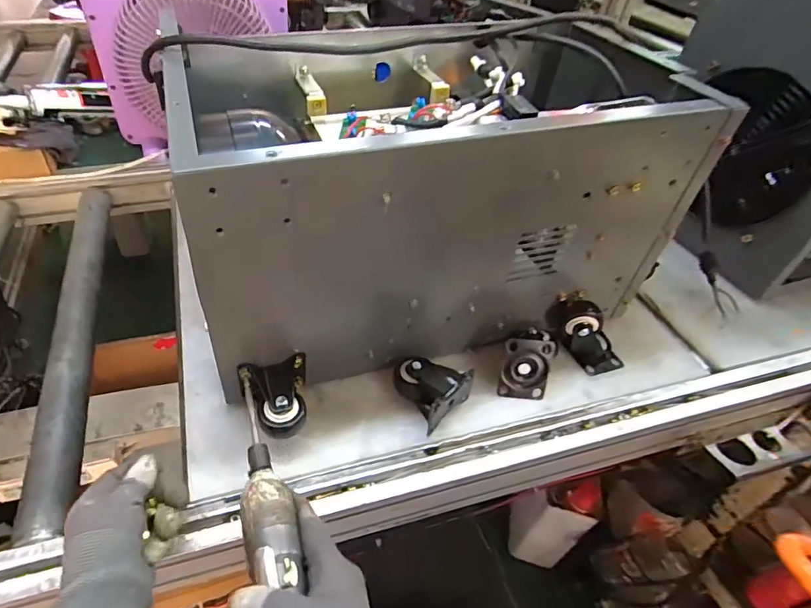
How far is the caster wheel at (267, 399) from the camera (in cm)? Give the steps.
Endpoints: (287, 357), (287, 436)
Physical size ≈ 7.8 cm
Size in pixels = 436 − 357 = 79 px
Focal length ≈ 490 px
Depth = focal length × physical size ÷ size in pixels = 490 × 7.8 ÷ 79 = 48.4 cm
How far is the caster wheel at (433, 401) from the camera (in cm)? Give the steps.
Endpoints: (424, 417), (472, 370)
Physical size ≈ 7.2 cm
Size in pixels = √((472 − 424)² + (417 − 370)²) = 67 px
Depth = focal length × physical size ÷ size in pixels = 490 × 7.2 ÷ 67 = 52.7 cm
